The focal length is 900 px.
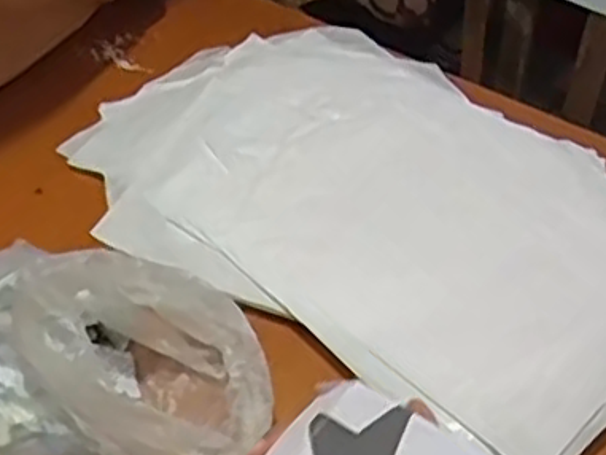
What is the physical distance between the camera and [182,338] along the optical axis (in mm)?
655

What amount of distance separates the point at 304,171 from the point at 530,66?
46.66 inches

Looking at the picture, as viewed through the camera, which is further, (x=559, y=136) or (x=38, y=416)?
(x=559, y=136)

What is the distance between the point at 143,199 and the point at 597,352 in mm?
375

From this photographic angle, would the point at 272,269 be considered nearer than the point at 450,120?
Yes

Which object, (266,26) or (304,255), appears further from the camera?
(266,26)

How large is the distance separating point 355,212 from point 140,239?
0.569ft

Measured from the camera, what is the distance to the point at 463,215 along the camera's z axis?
737 millimetres

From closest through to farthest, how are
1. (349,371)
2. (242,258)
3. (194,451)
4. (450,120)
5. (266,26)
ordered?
(194,451)
(349,371)
(242,258)
(450,120)
(266,26)

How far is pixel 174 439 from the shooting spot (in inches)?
22.12

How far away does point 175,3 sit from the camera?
1.02 meters

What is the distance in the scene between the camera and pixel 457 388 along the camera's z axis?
63.1cm

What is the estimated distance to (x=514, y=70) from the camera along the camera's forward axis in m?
1.86

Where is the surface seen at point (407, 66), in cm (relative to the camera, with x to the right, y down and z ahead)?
(10.7, -16.5, 90.6)

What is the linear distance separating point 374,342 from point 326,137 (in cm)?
22.7

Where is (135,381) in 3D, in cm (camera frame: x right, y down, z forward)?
(-11.9, 11.0, 66.6)

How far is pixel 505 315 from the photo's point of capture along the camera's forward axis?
2.201 feet

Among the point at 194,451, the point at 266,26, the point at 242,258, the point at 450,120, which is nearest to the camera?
the point at 194,451

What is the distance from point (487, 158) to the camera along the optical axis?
0.79m

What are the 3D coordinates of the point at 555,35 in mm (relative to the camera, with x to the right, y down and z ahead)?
(488, -371, 1690)

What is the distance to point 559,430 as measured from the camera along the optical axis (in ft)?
2.00

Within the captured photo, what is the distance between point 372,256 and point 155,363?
0.600 feet

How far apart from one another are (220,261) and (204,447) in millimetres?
192
